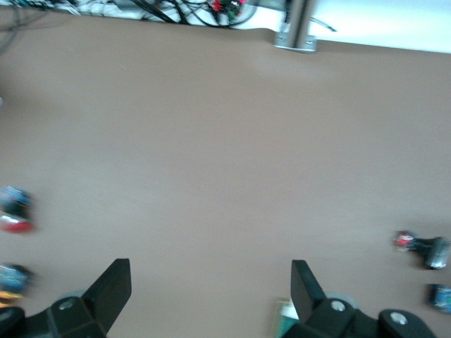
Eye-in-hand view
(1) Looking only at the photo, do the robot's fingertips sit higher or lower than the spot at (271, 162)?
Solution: The robot's fingertips are lower in the photo.
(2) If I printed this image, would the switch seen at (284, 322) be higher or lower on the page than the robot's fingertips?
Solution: The switch seen at (284, 322) is lower in the image.
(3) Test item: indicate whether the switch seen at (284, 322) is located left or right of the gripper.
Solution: That's right.
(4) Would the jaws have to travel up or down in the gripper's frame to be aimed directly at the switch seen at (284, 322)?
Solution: It's down in the gripper's frame.
